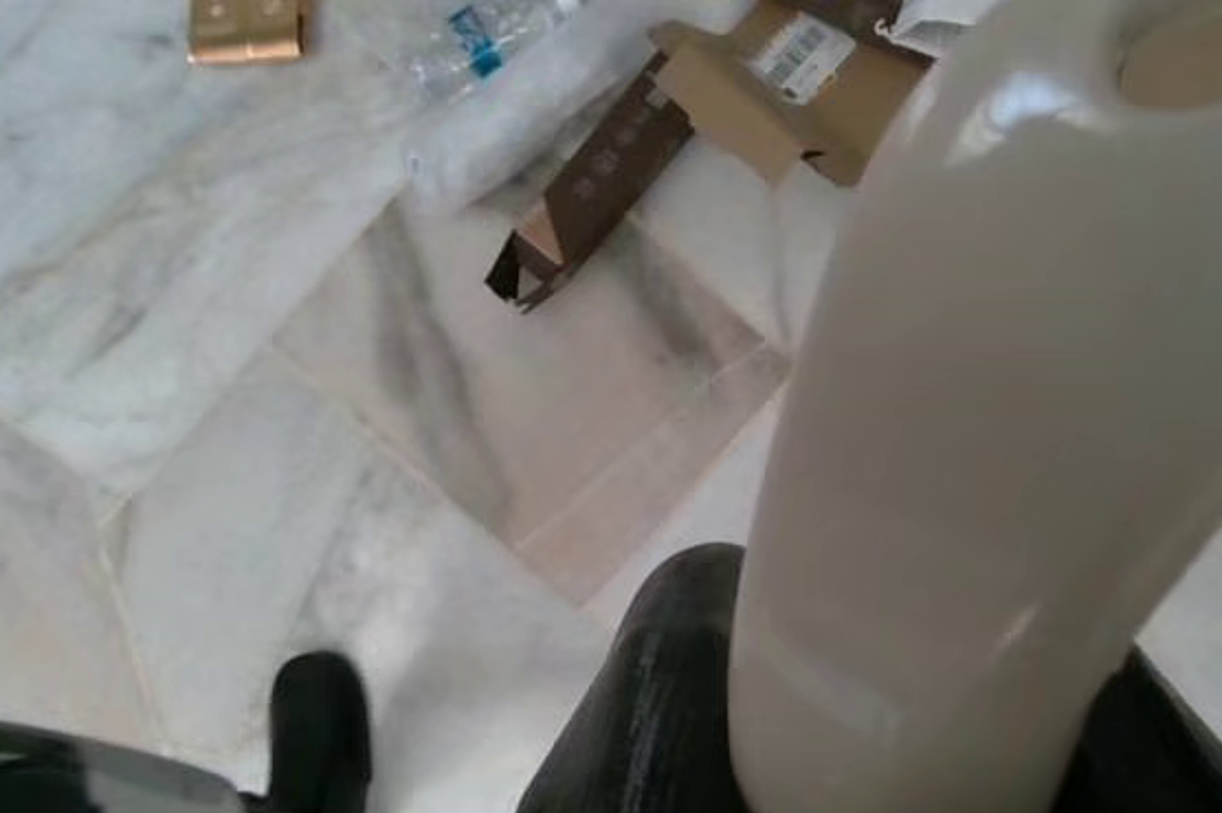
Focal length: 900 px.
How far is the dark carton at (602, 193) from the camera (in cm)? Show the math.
True size ≈ 5.6 cm
Edges: (565, 162), (626, 213)
Apparent size = √((626 - 565)² + (213 - 162)²) = 80 px
Depth = focal length × true size / apparent size = 900 × 5.6 / 80 = 63.0 cm
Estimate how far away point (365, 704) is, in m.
0.686
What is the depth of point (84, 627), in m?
0.708
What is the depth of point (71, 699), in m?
0.709
